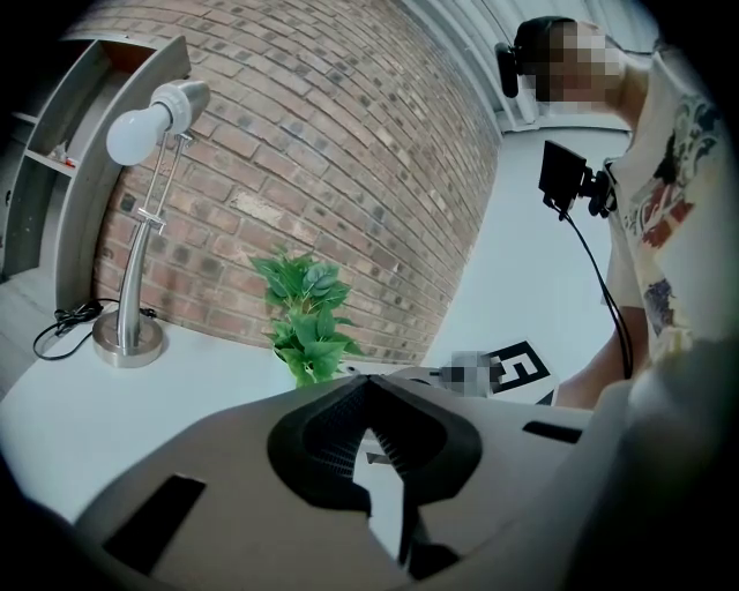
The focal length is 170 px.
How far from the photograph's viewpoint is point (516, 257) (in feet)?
2.526

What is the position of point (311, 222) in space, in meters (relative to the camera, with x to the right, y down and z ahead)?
(-0.150, -0.186, 0.435)

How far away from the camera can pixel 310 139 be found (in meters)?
0.359

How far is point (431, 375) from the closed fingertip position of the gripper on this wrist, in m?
0.111

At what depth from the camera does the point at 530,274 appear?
27.47 inches

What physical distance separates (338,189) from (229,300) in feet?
1.363

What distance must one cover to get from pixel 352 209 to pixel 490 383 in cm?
51.2

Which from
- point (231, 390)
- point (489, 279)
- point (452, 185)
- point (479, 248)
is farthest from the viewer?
point (479, 248)

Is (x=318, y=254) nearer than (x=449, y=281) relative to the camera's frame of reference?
Yes

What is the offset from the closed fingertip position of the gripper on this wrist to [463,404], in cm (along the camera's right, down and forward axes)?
(3.1, -0.8, -5.2)

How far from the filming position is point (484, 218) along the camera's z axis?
96.1 cm

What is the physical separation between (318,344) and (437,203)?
0.733 meters

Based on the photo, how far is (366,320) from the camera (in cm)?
64.2

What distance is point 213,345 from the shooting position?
334mm

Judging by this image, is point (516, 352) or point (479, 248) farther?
point (479, 248)

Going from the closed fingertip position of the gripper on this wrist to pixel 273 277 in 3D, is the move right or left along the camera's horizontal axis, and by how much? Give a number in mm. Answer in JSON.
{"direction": "left", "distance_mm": 184}

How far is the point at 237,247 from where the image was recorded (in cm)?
35.2

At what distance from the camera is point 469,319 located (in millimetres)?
874

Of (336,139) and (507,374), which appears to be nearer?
(507,374)

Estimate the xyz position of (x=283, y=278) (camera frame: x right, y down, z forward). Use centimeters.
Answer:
(-15.9, -2.5, 31.0)

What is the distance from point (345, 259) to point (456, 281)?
0.718 m

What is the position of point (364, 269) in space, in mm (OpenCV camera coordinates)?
(-12, -74, 573)

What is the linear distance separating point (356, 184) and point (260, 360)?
55.9 cm

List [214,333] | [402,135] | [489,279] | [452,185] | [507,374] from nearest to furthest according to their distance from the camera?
[507,374] < [214,333] < [402,135] < [452,185] < [489,279]

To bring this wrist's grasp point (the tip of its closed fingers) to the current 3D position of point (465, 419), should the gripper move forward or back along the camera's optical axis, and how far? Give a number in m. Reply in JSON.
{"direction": "back", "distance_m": 0.061}

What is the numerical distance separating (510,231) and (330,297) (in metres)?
1.080

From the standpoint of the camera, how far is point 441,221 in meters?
0.729
